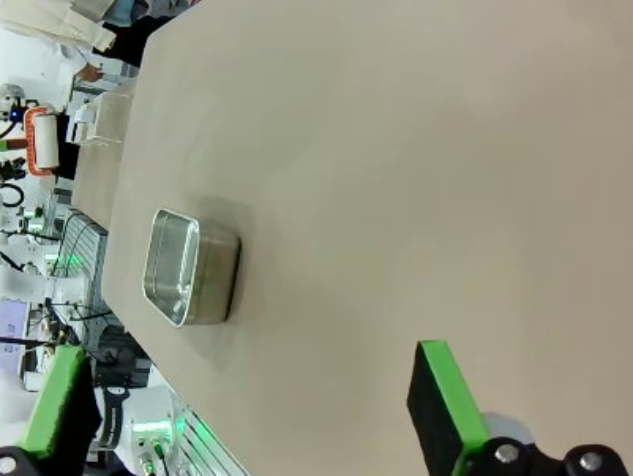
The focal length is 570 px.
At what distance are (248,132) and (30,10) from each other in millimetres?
1380

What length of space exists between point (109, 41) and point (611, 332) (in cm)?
182.8

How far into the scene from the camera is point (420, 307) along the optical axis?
15.81 inches

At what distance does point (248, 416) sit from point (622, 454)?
0.405 m

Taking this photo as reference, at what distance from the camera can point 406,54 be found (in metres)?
0.447

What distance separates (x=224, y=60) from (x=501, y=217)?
1.776 ft

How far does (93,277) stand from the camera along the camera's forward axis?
2.060 meters

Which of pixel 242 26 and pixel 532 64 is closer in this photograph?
pixel 532 64

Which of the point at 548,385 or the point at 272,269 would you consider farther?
the point at 272,269

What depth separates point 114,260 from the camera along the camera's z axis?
1130 millimetres

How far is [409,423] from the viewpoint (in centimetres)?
38.7

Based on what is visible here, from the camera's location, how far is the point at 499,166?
35.6 centimetres

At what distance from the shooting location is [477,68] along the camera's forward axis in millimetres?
381

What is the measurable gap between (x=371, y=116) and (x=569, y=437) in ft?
0.990

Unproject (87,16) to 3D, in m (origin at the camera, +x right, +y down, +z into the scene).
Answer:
(-0.741, -0.723, 1.668)

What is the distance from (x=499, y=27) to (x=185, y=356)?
568mm

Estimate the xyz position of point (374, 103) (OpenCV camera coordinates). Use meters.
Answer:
(0.050, -0.113, 0.474)

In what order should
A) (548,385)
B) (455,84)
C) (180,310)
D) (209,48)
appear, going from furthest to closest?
(209,48) → (180,310) → (455,84) → (548,385)

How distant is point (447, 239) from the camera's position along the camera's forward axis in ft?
1.274

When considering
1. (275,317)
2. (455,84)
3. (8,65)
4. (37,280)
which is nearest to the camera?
(455,84)

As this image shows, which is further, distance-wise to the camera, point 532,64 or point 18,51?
point 18,51

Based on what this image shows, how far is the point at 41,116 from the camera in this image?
99.5 cm

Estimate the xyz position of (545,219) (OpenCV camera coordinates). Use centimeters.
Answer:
(13.7, -1.0, 32.3)
